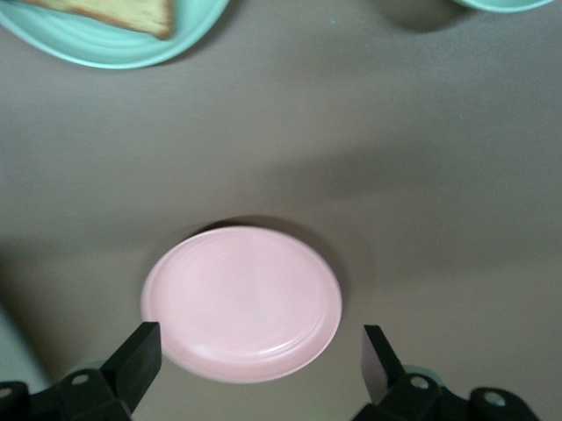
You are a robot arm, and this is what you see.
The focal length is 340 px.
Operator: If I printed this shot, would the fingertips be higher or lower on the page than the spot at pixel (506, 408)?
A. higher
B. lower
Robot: A
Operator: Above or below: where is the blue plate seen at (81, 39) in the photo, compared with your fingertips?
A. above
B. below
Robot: A
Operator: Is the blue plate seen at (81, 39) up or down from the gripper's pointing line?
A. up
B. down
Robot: A
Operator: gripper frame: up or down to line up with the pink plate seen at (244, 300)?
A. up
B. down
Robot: B
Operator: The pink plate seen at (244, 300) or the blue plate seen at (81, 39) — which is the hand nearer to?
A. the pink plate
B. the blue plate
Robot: A
